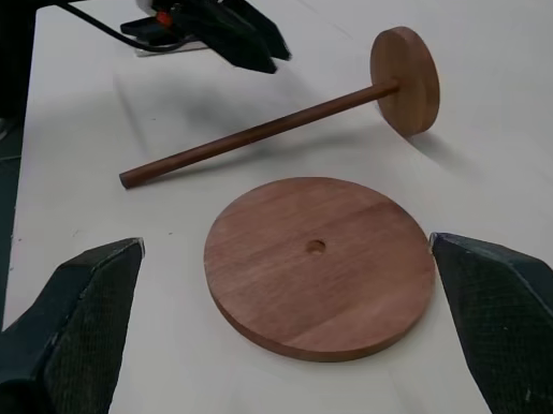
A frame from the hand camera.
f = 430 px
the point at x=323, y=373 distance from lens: 9 in.
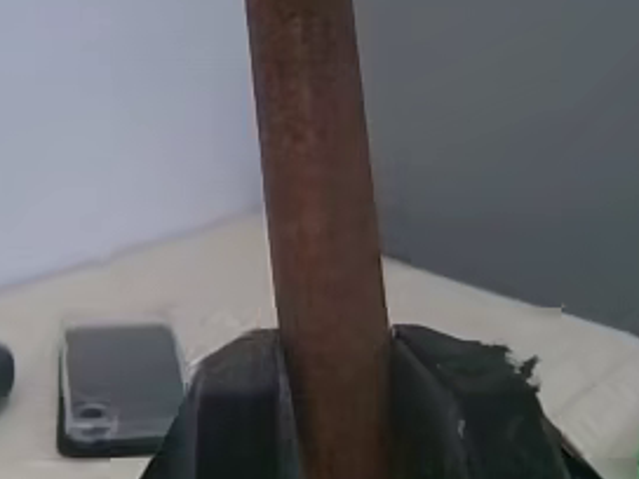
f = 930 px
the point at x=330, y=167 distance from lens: 4 in.
